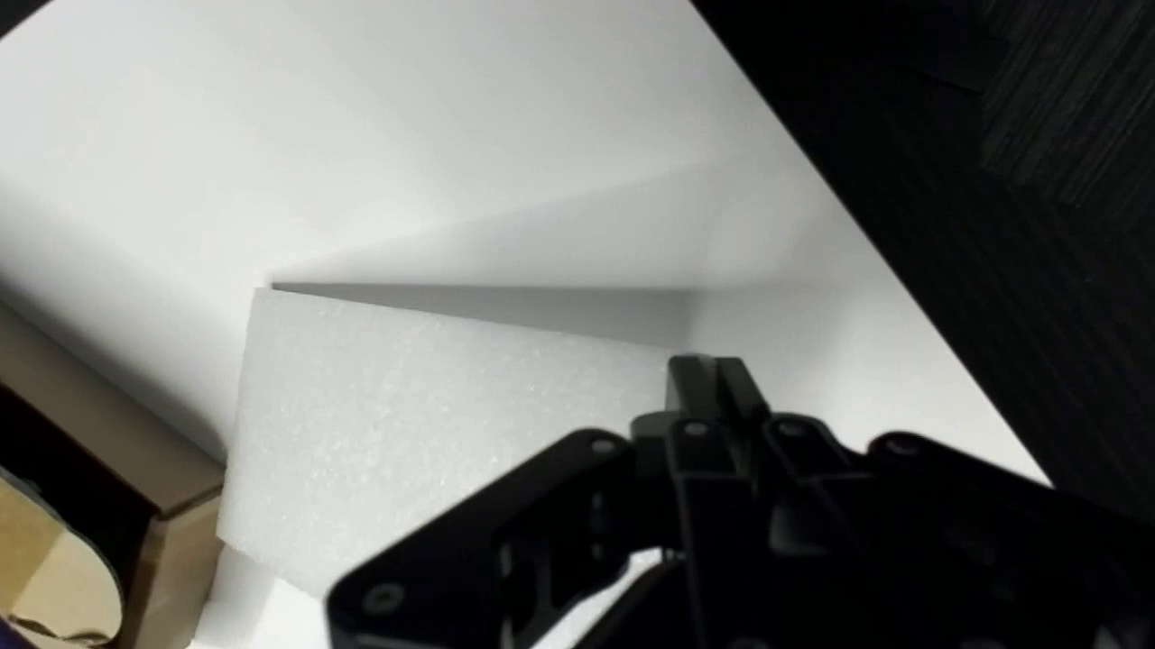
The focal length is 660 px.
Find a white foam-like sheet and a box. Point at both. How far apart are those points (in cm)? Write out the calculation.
White foam-like sheet: at (402, 402), depth ≈ 26.7 cm
Box: at (130, 483), depth ≈ 29.7 cm
Offset across the image ≈ 13.6 cm
Depth offset = 29.7 - 26.7 = 3.0 cm
Total distance = sqrt(offset across the image^2 + depth offset^2) = sqrt(13.6^2 + 3.0^2) = 13.9 cm
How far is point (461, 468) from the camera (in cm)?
25.5
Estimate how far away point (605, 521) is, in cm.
12.1
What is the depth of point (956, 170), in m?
0.841
